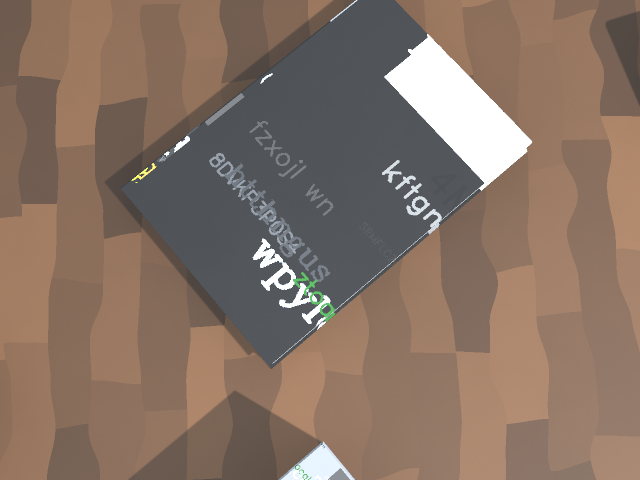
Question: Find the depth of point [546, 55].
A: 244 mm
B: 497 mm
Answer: B

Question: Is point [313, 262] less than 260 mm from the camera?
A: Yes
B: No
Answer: B

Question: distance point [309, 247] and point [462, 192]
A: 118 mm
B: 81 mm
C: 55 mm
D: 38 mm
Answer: B

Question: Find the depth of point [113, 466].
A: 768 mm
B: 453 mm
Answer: B

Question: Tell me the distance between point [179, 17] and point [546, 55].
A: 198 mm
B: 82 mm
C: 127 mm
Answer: A

